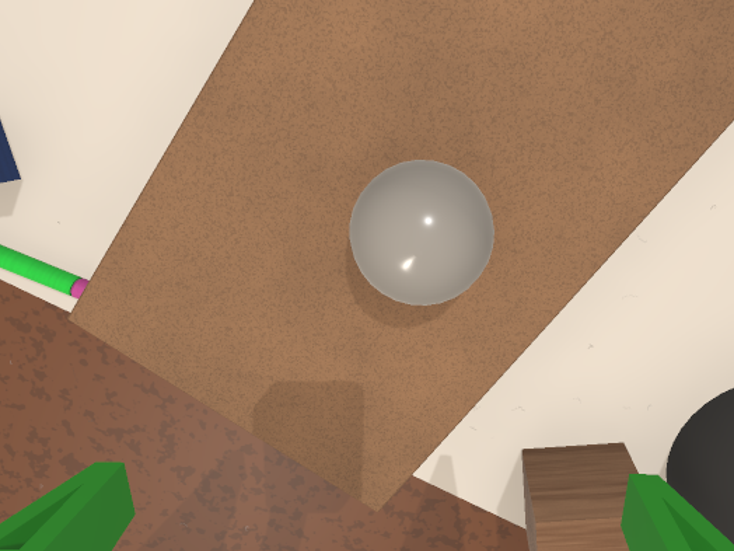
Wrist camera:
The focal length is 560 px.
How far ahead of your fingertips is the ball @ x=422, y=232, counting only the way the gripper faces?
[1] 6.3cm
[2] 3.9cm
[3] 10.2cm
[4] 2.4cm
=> 1
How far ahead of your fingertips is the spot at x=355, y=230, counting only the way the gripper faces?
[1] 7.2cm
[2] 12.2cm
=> 1
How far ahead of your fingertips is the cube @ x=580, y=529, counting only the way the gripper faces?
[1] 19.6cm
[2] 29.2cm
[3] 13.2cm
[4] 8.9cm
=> 4
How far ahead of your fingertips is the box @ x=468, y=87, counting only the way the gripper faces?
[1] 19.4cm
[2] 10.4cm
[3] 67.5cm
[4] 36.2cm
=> 2
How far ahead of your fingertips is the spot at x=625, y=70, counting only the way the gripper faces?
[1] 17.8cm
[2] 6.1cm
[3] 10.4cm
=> 3
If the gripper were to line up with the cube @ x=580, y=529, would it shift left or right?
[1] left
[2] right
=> 2
